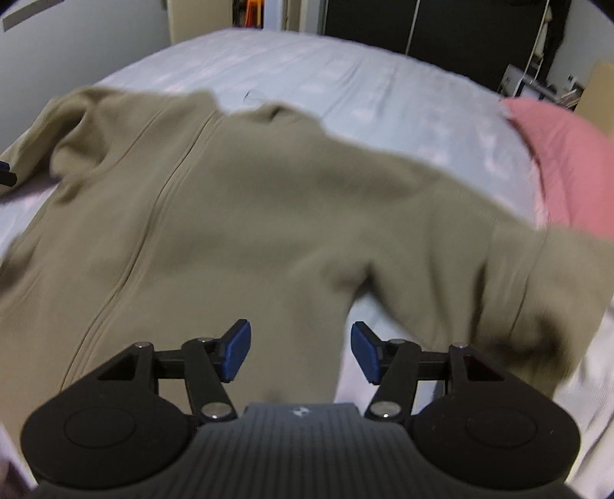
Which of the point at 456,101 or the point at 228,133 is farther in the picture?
the point at 456,101

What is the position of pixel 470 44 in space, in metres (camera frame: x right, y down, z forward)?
(1.198, -1.531, 1.360)

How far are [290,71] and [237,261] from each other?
2.244 ft

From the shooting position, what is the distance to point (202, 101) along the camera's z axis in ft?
1.204

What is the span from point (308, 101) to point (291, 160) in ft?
1.130

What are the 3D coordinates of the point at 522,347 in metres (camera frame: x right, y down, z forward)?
(0.166, 0.069, 0.162)

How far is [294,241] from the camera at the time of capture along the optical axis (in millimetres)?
302

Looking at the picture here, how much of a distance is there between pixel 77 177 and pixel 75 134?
7.8 centimetres

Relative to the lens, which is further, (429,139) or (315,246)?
(429,139)

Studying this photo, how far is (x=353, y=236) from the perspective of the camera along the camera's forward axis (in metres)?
0.294

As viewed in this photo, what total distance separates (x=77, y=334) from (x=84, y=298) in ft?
0.144

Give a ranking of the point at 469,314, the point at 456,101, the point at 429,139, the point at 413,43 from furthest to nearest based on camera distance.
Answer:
the point at 413,43 > the point at 456,101 > the point at 429,139 > the point at 469,314

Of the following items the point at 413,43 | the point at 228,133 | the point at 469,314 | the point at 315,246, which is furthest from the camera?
the point at 413,43

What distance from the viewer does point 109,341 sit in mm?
238

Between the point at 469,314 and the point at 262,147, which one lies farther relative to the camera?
the point at 262,147

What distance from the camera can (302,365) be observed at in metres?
0.247

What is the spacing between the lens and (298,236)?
0.993 ft

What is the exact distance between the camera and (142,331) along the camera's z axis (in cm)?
25.0

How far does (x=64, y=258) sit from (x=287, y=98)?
554mm

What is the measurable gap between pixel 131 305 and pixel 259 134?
26.2 centimetres

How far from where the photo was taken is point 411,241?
11.87 inches

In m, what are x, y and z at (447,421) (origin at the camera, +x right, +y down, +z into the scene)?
(0.031, 0.035, 0.048)

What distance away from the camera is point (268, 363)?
0.246 m
